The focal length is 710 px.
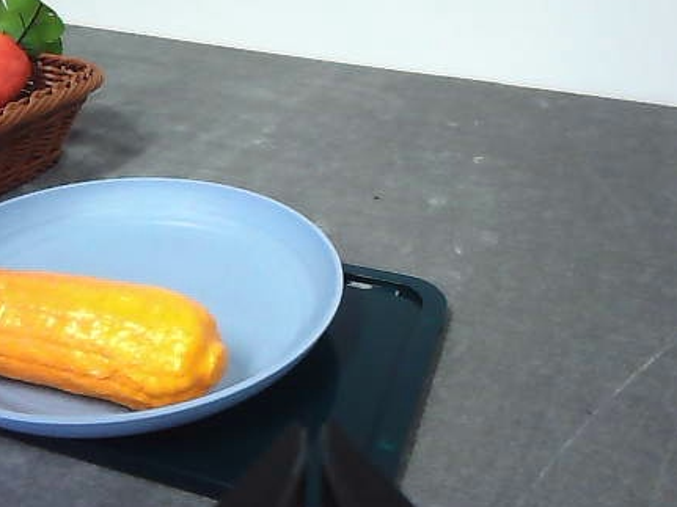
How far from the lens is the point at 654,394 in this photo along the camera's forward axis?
320mm

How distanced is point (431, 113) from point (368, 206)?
0.192 m

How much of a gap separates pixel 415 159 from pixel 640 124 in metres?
0.226

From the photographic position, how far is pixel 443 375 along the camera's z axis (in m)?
0.322

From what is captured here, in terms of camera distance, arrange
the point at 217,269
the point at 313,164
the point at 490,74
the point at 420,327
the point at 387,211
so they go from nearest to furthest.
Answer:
the point at 420,327, the point at 217,269, the point at 387,211, the point at 313,164, the point at 490,74

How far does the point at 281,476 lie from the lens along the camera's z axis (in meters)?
0.097

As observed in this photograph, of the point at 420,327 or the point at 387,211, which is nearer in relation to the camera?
the point at 420,327

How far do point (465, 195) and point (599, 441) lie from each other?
8.97 inches

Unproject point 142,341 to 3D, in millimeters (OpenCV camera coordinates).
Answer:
(-73, 33, 258)

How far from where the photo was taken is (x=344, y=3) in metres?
0.711

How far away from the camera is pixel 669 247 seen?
43.8 cm

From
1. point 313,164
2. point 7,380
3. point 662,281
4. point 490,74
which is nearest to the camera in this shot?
point 7,380

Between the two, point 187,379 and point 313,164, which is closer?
point 187,379

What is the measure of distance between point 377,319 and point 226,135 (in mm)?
262

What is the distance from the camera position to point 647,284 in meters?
0.400

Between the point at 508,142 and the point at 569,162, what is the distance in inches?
2.13

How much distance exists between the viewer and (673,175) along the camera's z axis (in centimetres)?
53.4

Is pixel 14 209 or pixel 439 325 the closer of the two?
pixel 439 325

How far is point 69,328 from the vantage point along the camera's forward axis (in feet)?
0.864

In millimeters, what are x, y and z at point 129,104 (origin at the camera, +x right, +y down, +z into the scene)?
(-178, -128, 603)

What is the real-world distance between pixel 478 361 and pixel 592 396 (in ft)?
0.167

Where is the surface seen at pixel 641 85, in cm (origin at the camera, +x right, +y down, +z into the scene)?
(28.0, -15.5, 67.6)

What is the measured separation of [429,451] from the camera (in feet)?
0.926
